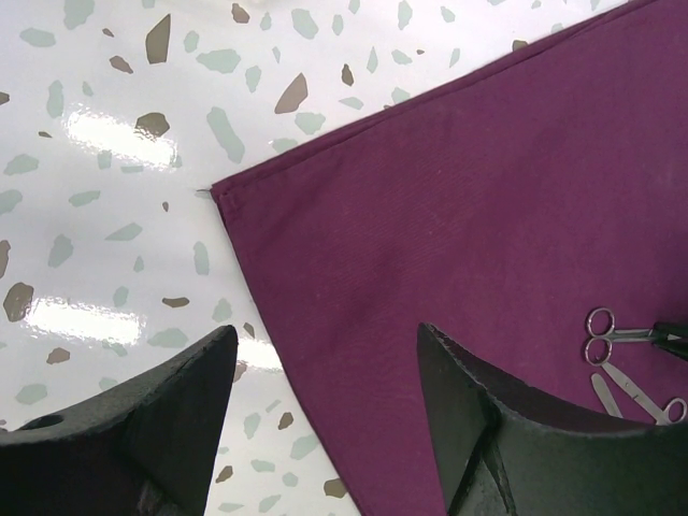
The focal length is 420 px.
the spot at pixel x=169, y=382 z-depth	3.7 in.
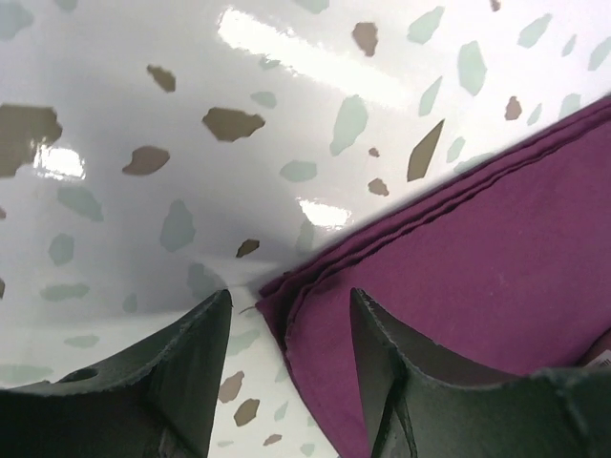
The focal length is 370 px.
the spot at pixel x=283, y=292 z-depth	6.3 in.
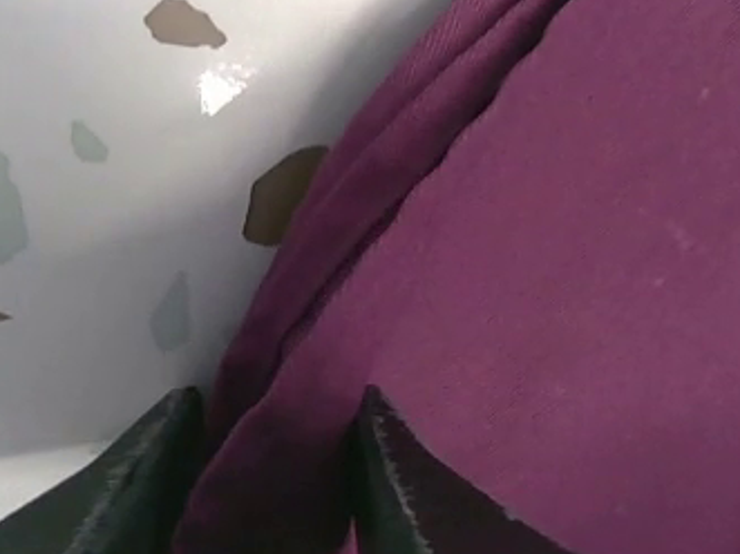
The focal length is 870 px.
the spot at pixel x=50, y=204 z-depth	4.8 in.
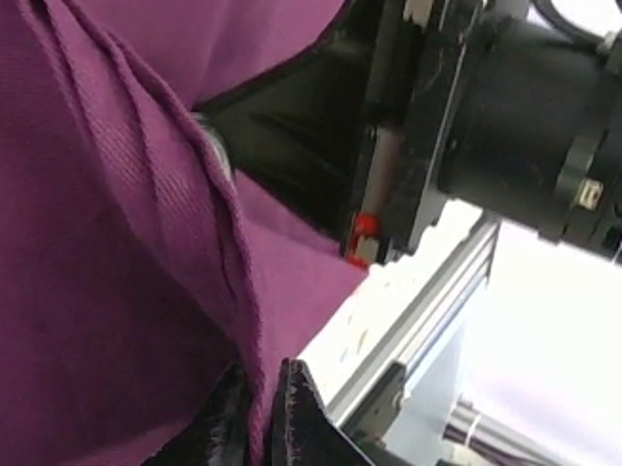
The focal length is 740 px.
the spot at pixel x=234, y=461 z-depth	3.6 in.
